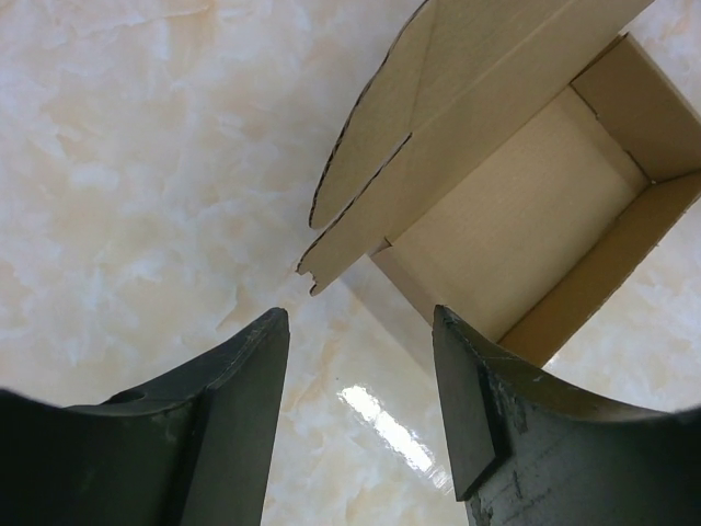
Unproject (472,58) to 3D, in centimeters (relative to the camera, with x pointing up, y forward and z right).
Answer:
(5.0, 10.4, 2.9)

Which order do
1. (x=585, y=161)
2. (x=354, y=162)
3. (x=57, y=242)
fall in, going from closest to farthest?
1. (x=354, y=162)
2. (x=57, y=242)
3. (x=585, y=161)

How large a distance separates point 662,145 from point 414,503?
25.9 cm

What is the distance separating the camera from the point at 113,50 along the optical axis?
0.242m

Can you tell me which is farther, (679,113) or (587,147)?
(587,147)

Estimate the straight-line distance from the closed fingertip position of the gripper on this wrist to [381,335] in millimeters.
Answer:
104

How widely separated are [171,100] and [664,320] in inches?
13.21

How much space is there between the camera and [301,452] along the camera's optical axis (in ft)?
0.780

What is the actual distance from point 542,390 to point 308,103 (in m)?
0.223

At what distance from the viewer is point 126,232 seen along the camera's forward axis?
0.235 meters

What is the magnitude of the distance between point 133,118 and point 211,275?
10.0 cm

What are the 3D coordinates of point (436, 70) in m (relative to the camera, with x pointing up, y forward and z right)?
(0.042, 0.093, 0.018)

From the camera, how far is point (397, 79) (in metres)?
0.082

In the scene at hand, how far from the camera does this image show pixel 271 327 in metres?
0.122

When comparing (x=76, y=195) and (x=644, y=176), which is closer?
(x=76, y=195)

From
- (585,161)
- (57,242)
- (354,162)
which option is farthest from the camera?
(585,161)

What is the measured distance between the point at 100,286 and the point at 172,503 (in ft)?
0.657

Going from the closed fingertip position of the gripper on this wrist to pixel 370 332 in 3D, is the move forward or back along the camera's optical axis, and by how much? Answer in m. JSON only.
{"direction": "forward", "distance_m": 0.100}

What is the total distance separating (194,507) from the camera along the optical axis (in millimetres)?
71

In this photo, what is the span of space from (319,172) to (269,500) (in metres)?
0.186

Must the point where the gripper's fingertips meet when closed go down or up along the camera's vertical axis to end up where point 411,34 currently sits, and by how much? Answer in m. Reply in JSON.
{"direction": "up", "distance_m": 0.059}

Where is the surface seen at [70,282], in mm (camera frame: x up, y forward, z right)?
(-10, 229, -154)

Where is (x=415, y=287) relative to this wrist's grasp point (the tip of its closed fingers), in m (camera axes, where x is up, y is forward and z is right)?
(0.006, 0.095, 0.033)

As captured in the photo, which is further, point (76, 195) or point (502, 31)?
point (76, 195)

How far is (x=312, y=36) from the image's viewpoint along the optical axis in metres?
0.260

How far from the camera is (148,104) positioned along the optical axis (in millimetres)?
243

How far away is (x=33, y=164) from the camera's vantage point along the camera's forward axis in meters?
0.231
